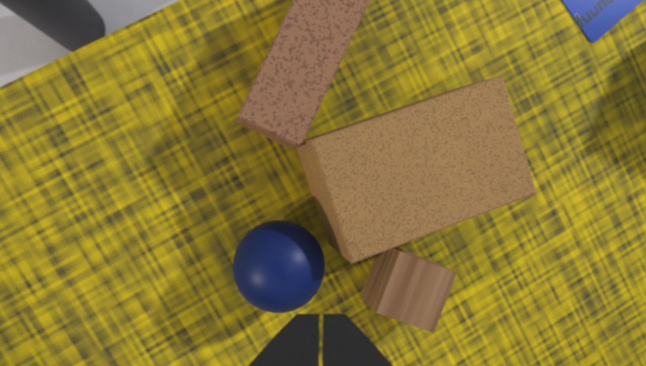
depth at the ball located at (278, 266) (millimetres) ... 218
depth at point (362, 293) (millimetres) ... 264
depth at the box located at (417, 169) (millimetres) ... 217
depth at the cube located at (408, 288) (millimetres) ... 240
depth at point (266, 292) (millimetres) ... 220
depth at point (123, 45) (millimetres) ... 241
